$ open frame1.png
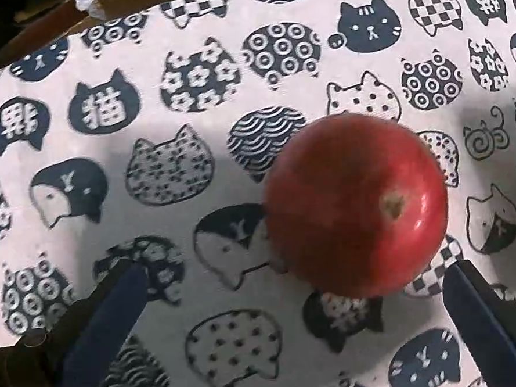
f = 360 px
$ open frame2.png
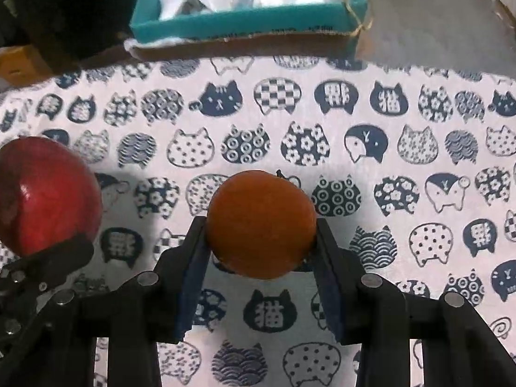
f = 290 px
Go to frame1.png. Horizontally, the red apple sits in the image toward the right.
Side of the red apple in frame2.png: left.
